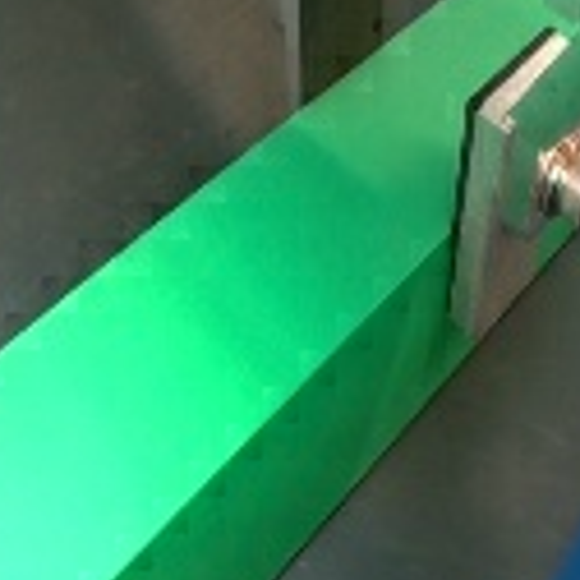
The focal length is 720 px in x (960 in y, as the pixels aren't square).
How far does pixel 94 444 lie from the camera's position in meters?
0.12

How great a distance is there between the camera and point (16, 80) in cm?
15.9

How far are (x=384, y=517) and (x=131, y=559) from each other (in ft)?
0.17

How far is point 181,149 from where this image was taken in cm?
17.6

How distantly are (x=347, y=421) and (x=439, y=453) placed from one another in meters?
0.02

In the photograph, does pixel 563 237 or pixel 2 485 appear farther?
pixel 563 237

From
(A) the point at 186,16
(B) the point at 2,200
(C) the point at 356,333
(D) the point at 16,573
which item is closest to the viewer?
(D) the point at 16,573

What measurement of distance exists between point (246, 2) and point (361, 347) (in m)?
0.09

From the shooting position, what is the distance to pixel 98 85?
0.549 ft

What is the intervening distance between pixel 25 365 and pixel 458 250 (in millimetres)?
80

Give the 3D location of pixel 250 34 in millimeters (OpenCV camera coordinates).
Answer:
(-9, -48, 189)

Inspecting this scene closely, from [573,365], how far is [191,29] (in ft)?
0.35

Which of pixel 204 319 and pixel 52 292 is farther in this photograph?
pixel 52 292

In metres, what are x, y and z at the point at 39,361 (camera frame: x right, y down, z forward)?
(-0.042, 0.009, 0.127)

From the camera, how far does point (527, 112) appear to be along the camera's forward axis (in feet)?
0.39

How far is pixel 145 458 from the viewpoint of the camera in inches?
4.60

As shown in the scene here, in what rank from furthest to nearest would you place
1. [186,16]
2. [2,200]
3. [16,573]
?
[186,16] → [2,200] → [16,573]

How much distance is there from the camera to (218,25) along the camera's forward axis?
0.18 metres

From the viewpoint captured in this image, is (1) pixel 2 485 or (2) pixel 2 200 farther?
(2) pixel 2 200

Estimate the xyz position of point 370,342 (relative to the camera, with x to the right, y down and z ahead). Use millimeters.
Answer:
(15, 8, 134)

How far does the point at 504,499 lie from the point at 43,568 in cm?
8.4

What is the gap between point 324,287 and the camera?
133 millimetres

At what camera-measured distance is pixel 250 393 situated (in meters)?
0.12
